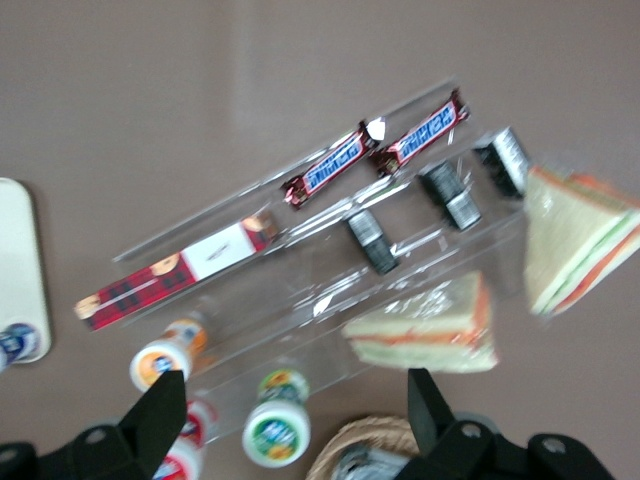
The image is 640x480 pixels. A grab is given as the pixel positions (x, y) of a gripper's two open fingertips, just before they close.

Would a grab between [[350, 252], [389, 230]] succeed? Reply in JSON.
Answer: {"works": true}

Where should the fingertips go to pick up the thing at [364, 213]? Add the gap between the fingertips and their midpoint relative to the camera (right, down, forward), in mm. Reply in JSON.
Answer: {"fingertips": [[348, 251], [388, 226]], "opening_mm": 52, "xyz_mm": [49, -2, 430]}

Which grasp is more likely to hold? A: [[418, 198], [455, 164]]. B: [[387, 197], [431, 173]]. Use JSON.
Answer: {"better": "A", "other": "finger_hits_object"}

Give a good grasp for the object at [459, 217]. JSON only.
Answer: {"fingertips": [[424, 209], [466, 181]]}

